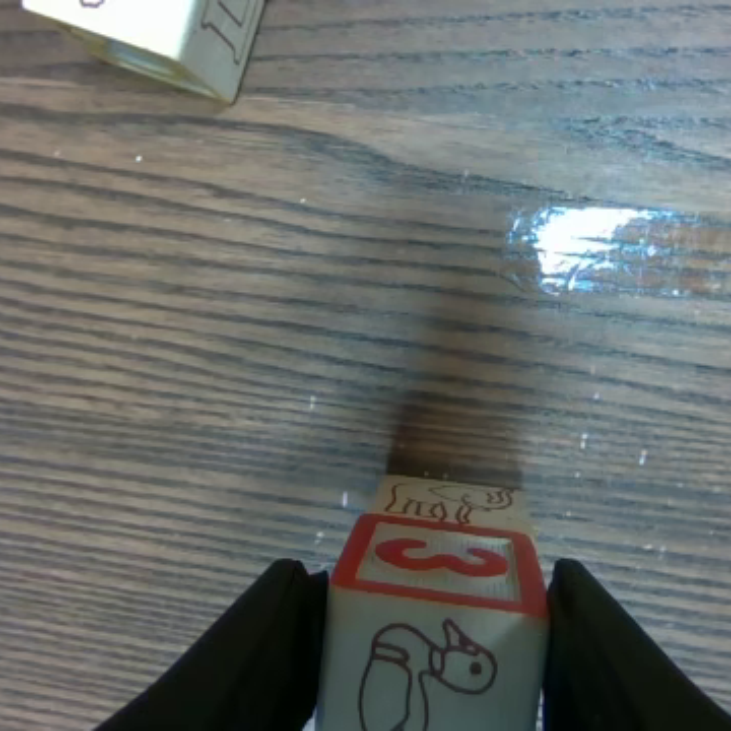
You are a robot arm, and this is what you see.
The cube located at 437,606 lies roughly 12 millimeters from the fingertips.
